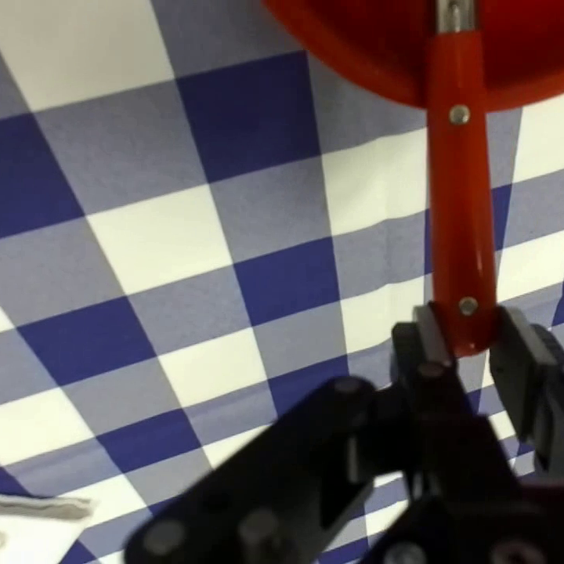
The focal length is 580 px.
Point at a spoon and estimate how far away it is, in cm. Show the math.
Position in the image: (460, 197)
Opposite edges: (428, 179), (489, 176)
Span in pixels = √((489 - 428)² + (179 - 176)²) = 61 px
Actual span ≈ 1.7 cm
Depth = focal length × actual span / span in pixels = 580 × 1.7 / 61 = 16.2 cm
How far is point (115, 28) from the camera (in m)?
0.169
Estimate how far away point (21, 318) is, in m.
0.222
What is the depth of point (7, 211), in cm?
19.4
